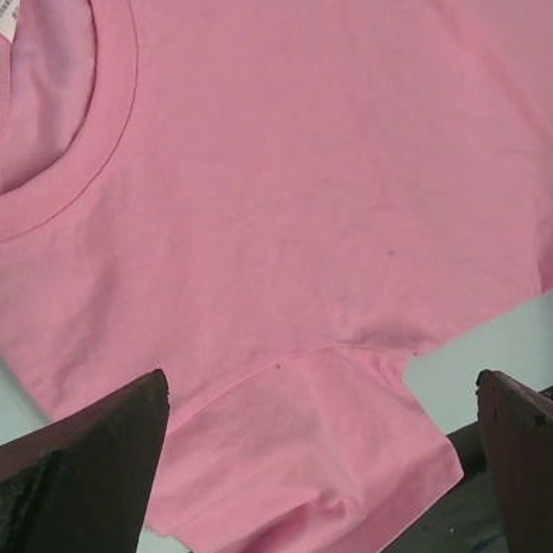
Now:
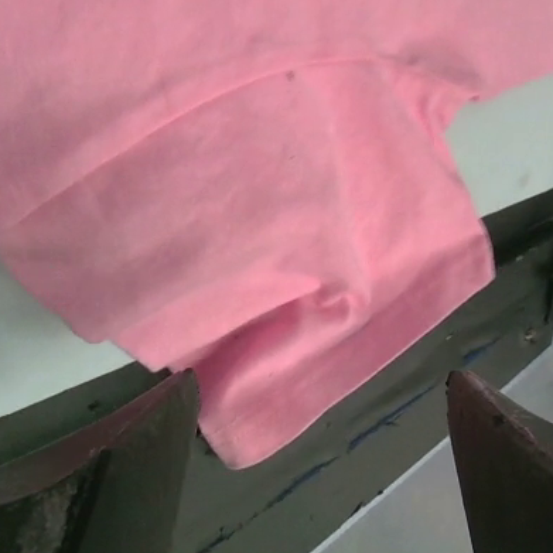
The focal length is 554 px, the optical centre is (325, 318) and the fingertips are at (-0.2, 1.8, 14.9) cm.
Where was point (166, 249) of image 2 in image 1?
[204, 477]
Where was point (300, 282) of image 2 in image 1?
[304, 491]
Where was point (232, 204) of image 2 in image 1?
[244, 446]
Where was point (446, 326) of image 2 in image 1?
[442, 520]
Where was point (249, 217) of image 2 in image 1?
[256, 452]
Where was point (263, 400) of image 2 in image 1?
out of view
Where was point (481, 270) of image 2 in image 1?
[452, 471]
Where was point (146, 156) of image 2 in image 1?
[192, 426]
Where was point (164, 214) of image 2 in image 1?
[202, 457]
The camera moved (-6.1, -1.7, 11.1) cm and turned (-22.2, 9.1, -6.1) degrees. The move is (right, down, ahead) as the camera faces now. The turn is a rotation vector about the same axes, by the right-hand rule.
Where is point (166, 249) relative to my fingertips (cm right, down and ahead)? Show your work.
In image 1: (204, 477)
Lens distortion: small
With the camera's turn undone = (204, 477) rotated by (22.2, -9.1, 6.1) degrees = (107, 241)
Shift in x = 107 − 166 = -59 px
Pixels from centre = 107 − 325 = -218 px
Depth = (focal length × move right − pixels from centre × move ahead) ÷ shift = (554 × (-6.1) − (-218) × 11.1) ÷ (-59) = (-3379.4 − (-2419.8)) ÷ (-59) = -959.6 ÷ (-59) = 16.3 cm
Right of the camera = (x − centre x) × depth ÷ focal length = (166 − 325) × 16.3 ÷ 554 = -4.7 cm
Down from the camera = (y − centre y) × depth ÷ focal length = (249 − 318) × 16.3 ÷ 554 = -2.0 cm
Offset = (right, down, depth) − fingertips = (-4.7, -2.0, 16.3) − (-0.2, 1.8, 14.9) = (-4.5, -3.8, 1.4) cm
Would the fingertips close on that exact spot? no
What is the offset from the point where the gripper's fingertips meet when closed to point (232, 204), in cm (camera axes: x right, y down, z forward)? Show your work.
In image 1: (244, 446)
Lens distortion: small
With the camera's turn undone = (244, 446) rotated by (22.2, -9.1, 6.1) degrees = (150, 214)
Shift in x = 150 − 232 = -82 px
Pixels from centre = 150 − 325 = -175 px
Depth = (focal length × move right − pixels from centre × move ahead) ÷ shift = (554 × (-6.1) − (-175) × 11.1) ÷ (-82) = (-3379.4 − (-1942.5)) ÷ (-82) = -1436.9 ÷ (-82) = 17.5 cm
Right of the camera = (x − centre x) × depth ÷ focal length = (232 − 325) × 17.5 ÷ 554 = -2.9 cm
Down from the camera = (y − centre y) × depth ÷ focal length = (204 − 318) × 17.5 ÷ 554 = -3.6 cm
Offset = (right, down, depth) − fingertips = (-2.9, -3.6, 17.5) − (-0.2, 1.8, 14.9) = (-2.7, -5.4, 2.6) cm
Would the fingertips close on that exact spot? no
